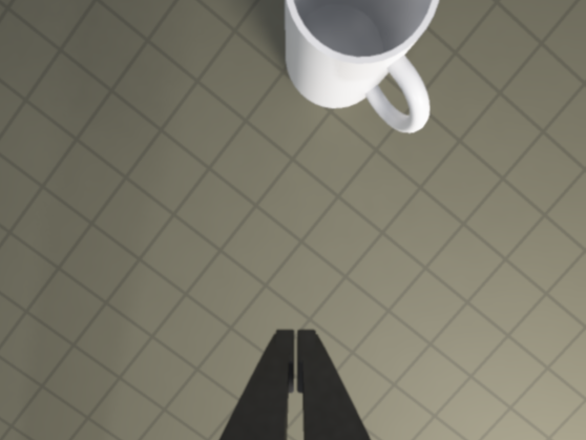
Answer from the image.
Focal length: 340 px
Give me the depth of the mug near 358,32. I need it in cm.
Answer: Estimated at 24 centimetres.
In the actual world, the point at 540,423 is how far from the mug near 358,32 (cm)?
Answer: About 33 centimetres apart.
Tell me the distance between the camera and the point at 69,281. I need it in cm.
Answer: It's 25 centimetres away.
What's the distance to the point at 540,423 from the camera position (cm)?
Answer: Around 27 centimetres.
From where this photo was taken, how far away is the point at 117,147 (cm)?
Answer: About 25 centimetres from the camera.
Quick one: depth of the point at 320,252 (cm)?
Answer: Approximately 26 centimetres.
